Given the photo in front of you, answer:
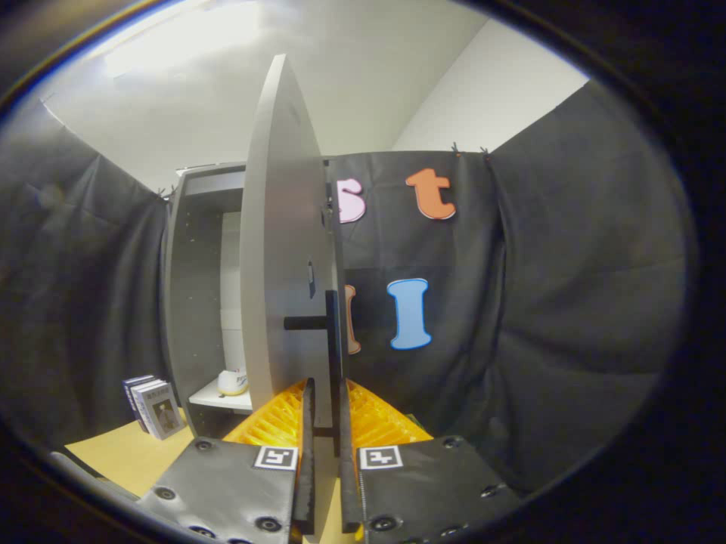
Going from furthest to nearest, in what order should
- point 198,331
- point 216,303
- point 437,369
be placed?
point 437,369
point 216,303
point 198,331

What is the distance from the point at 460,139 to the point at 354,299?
3.836 feet

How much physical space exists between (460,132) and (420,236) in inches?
33.66

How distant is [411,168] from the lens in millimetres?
987

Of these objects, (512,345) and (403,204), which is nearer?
(512,345)

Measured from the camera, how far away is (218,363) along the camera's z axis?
2.009 ft

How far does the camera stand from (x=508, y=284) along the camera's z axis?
816 mm

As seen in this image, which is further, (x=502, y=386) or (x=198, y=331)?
(x=502, y=386)

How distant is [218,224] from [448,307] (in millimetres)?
887

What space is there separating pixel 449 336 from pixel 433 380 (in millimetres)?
207

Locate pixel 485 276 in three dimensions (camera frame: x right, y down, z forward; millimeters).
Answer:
(459, 16, 844)

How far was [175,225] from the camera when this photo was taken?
0.46 metres

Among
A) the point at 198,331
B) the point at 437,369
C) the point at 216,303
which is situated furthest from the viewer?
the point at 437,369

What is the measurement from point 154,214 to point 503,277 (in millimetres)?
1530

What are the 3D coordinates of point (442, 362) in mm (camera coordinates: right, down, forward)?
(311, 383, 847)

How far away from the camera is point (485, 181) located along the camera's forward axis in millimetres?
902

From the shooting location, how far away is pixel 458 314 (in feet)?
2.83

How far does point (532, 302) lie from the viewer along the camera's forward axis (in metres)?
0.69

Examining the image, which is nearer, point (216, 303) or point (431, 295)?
point (216, 303)

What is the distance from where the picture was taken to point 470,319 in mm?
837

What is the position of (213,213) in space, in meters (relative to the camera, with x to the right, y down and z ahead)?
(-0.479, -0.228, 0.684)

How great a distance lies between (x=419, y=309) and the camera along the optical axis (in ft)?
2.94

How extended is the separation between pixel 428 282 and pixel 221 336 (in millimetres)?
759
